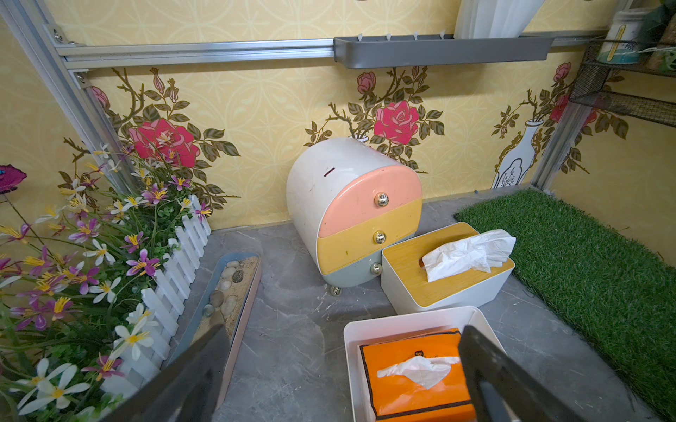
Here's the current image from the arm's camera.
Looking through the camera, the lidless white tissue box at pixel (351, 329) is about 0.34 meters away.
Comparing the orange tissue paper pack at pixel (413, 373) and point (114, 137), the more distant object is point (114, 137).
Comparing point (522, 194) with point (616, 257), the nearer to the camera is point (616, 257).
